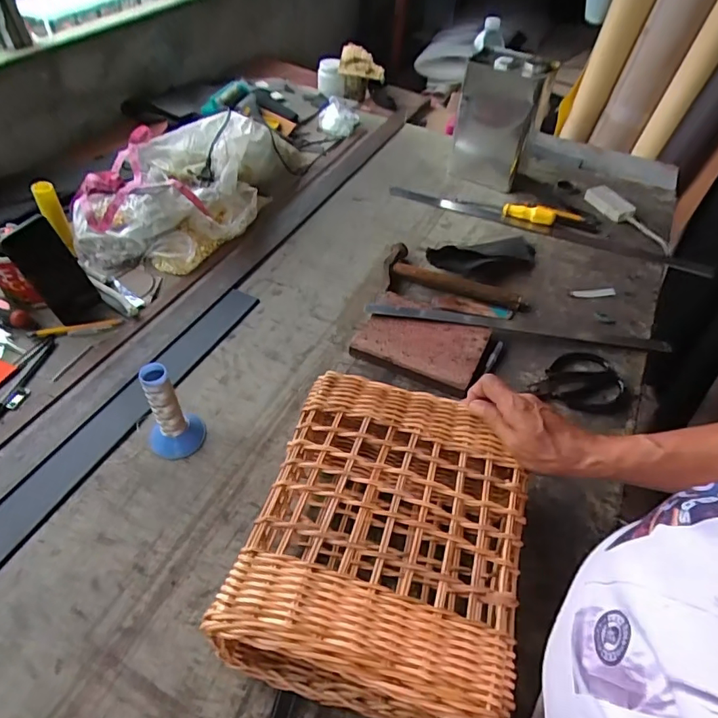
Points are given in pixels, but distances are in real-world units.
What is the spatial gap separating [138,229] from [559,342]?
2.410 feet

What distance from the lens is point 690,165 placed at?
1.542m

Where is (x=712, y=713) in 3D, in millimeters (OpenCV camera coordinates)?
(148, 149, 209)

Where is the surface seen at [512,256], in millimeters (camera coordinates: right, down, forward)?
(281, -187, 912)

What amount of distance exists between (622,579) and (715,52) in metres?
1.915

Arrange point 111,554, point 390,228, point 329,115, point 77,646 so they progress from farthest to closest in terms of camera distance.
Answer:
point 329,115
point 390,228
point 111,554
point 77,646

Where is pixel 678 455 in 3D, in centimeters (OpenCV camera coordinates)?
(26.7, 8.0, 41.6)

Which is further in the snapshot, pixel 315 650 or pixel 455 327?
pixel 455 327

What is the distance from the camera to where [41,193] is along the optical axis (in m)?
0.818

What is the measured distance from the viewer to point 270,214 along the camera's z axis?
3.282 feet

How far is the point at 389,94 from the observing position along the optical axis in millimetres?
1397

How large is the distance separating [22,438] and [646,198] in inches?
49.69

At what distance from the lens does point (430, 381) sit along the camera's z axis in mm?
716

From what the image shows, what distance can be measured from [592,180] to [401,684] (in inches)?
45.63

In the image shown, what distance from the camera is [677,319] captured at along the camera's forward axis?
158.6 centimetres

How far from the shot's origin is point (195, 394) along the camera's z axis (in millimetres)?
694

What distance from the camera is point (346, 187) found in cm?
103.8

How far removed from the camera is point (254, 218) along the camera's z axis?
3.047 feet

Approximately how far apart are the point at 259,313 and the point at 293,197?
34.4cm

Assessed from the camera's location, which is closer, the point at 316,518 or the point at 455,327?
the point at 316,518

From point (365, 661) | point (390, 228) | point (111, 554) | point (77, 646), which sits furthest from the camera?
point (390, 228)

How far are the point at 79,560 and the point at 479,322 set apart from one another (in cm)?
62.2

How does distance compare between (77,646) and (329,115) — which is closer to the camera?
(77,646)
